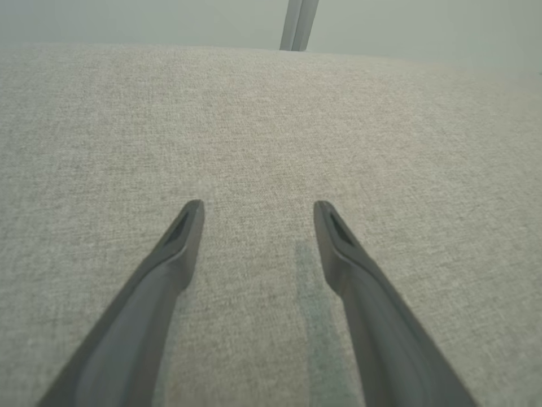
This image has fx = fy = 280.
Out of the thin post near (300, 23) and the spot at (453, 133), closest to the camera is the spot at (453, 133).
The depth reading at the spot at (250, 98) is 7.4 inches.
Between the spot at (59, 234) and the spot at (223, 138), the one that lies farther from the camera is the spot at (223, 138).
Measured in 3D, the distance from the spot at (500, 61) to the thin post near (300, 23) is 27.4 inches.
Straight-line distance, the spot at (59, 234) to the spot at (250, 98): 5.5 inches.
